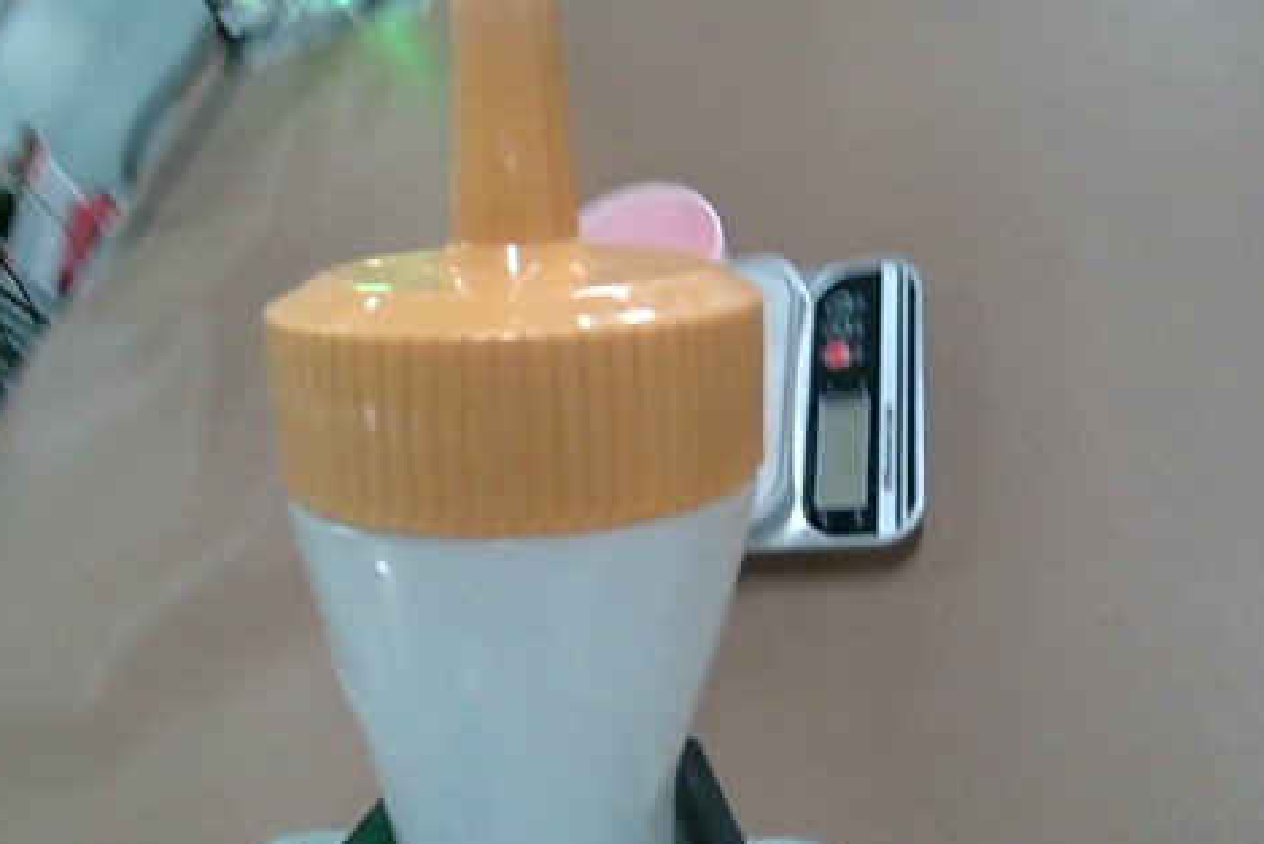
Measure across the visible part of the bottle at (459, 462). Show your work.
True span: about 4.3 cm
Endpoints: (281, 462), (755, 462)
Span in pixels = 755 - 281 = 474 px
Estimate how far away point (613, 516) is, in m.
0.087
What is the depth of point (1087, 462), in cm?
42.3
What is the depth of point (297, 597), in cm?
55.6
